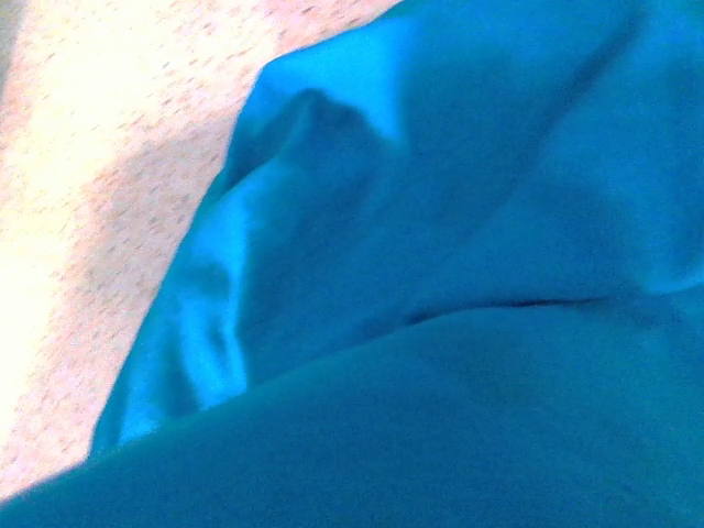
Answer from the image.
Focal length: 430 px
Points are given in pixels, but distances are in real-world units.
The spot at <316, 199> and the spot at <242, 37> sit about 132 mm from each other.
The spot at <351, 124> and the spot at <304, 130> sit about 20 mm from each other.
The spot at <6, 195> and the spot at <482, 52> sit about 357 mm from each other.
